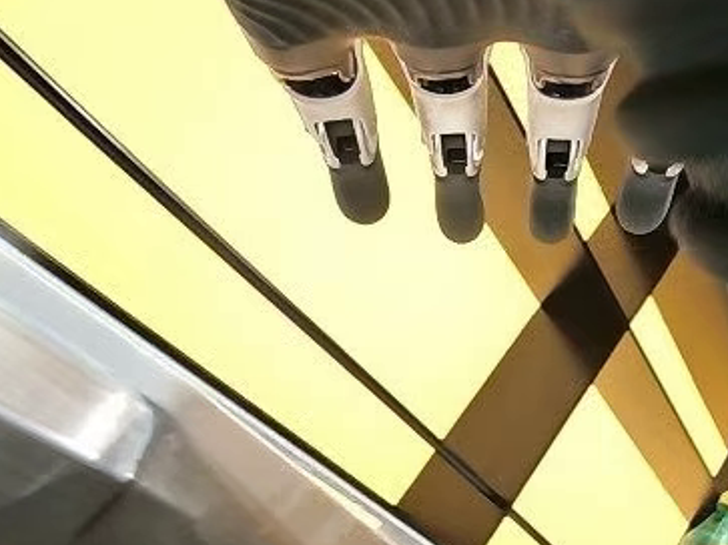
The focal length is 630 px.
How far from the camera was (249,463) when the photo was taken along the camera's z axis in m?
0.245

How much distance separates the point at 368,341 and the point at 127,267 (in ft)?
0.720

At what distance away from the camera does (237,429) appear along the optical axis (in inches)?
10.49

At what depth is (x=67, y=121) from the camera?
1.525 feet

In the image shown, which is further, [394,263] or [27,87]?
[394,263]

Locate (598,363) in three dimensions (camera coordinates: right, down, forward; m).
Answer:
(0.282, 0.108, 0.717)

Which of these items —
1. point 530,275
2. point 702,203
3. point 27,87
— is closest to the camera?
point 702,203

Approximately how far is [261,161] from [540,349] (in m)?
0.391

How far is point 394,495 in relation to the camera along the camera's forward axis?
0.653 metres

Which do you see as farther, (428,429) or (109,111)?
(428,429)

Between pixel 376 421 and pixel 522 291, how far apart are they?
24.0cm

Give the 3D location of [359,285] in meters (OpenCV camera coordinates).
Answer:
(-0.002, 0.013, 0.604)

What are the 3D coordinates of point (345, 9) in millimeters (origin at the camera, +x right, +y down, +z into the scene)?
(-2, -34, 90)

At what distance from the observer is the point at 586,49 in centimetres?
9.7

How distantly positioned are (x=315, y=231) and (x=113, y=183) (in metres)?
0.155

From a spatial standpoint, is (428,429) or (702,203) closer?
(702,203)

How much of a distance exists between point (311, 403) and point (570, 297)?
0.360 meters

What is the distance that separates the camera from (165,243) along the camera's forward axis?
1.656 ft

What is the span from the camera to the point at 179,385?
0.312m

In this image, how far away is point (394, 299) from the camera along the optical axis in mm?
628

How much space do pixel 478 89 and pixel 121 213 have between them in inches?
15.10

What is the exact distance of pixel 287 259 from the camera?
558 millimetres

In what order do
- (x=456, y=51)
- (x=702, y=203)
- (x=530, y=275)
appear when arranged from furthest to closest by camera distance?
(x=530, y=275), (x=456, y=51), (x=702, y=203)
